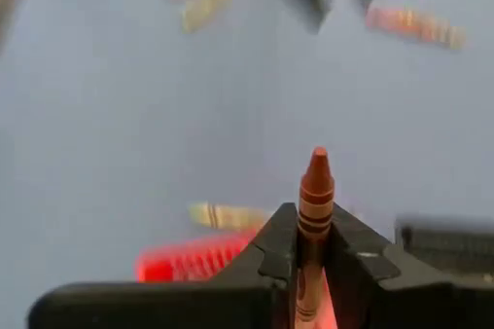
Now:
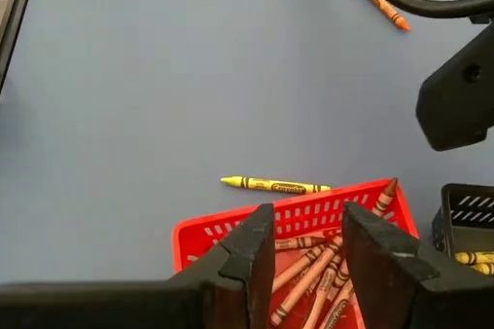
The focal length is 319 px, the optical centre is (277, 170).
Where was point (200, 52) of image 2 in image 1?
[176, 91]
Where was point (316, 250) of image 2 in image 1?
hidden
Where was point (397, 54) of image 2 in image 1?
[360, 102]
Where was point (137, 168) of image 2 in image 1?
[106, 204]
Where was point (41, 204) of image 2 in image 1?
[0, 239]
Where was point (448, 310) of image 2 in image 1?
on the gripper
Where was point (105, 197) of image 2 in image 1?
[71, 232]
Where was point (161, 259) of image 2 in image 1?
hidden
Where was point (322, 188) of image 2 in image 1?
hidden
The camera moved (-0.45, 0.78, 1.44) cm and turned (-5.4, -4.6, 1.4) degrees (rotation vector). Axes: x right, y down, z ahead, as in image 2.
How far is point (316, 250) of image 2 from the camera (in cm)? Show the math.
Match in image 1: hidden, so can't triangulate
Depth by eye ≈ 24.3 cm
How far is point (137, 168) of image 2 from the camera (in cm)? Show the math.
Match in image 1: (106, 204)
Lens distortion: small
With the camera's turn undone = (106, 204) rotated by (5.4, 4.6, -1.4) degrees = (139, 177)
Shift in y = 177 − 168 = 9 px, too small to triangulate
Depth by eye ≈ 28.3 cm
